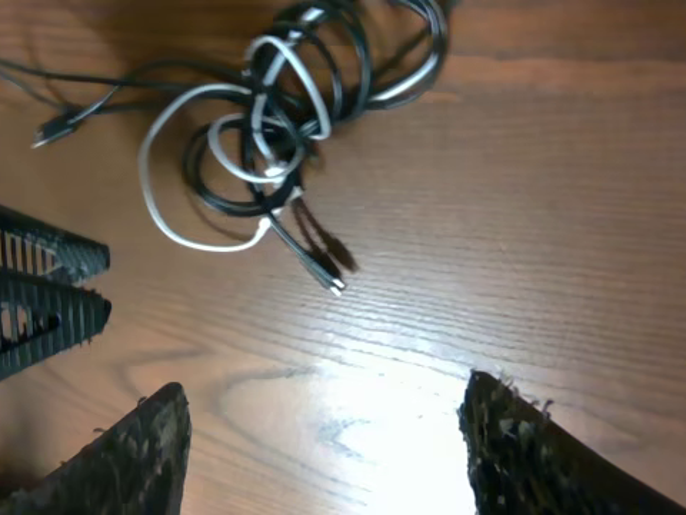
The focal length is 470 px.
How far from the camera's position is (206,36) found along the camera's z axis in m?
0.305

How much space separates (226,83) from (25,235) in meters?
0.152

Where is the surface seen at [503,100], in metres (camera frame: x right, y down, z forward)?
(0.086, -0.084, 0.254)

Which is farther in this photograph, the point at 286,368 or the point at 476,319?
the point at 286,368

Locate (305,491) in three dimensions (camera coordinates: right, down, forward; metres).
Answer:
(-0.028, 0.173, 0.341)

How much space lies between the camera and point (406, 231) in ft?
0.930

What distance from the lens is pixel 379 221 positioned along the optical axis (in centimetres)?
28.8

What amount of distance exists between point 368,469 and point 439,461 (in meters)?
0.051

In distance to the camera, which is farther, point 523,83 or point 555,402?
point 555,402

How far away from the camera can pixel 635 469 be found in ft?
0.865

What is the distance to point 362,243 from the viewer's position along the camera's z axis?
294 millimetres

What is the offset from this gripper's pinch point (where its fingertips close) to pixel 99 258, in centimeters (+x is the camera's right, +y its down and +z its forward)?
(-12.9, -3.4, 15.4)

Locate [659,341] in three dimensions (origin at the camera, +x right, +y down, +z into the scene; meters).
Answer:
(0.164, 0.043, 0.249)

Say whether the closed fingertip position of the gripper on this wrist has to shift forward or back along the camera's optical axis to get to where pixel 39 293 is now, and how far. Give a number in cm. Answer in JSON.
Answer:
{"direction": "forward", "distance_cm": 5.8}

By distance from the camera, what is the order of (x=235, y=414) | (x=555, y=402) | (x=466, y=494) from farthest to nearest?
(x=235, y=414) → (x=555, y=402) → (x=466, y=494)

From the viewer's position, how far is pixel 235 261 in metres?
0.328

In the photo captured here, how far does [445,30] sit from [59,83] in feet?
0.987

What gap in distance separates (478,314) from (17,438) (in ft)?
1.553

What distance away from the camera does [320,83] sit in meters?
0.283

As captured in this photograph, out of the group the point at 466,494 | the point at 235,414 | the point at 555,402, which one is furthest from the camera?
the point at 235,414

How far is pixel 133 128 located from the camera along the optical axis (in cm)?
33.8

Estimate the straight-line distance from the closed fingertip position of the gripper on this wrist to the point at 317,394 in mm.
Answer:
237

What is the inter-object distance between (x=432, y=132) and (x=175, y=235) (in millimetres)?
197

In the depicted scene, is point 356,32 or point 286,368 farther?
point 286,368

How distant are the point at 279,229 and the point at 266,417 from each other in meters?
0.143

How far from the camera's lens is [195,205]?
33.1 cm

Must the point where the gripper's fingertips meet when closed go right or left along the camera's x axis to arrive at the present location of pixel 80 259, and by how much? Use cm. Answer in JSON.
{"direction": "left", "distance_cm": 13.7}
